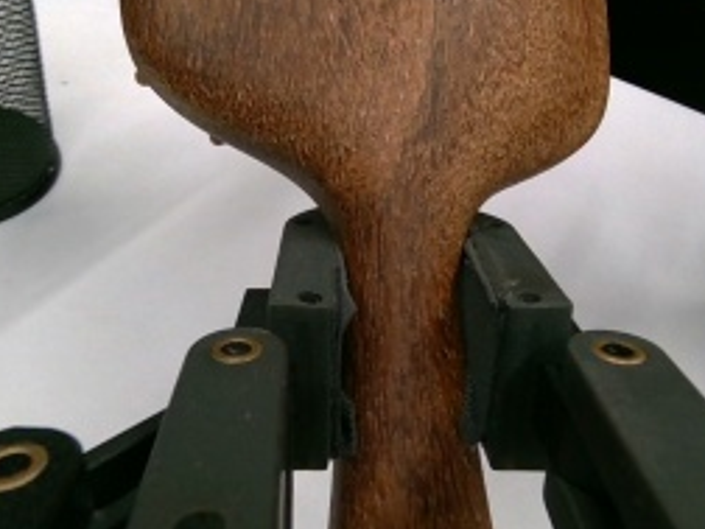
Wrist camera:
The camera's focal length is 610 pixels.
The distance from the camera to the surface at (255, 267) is 10.2 inches.
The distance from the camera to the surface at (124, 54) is 13.8 inches.
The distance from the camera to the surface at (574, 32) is 3.4 inches.
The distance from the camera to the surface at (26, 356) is 8.2 inches.
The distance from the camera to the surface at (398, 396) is 3.2 inches.
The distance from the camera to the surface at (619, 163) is 14.9 inches.
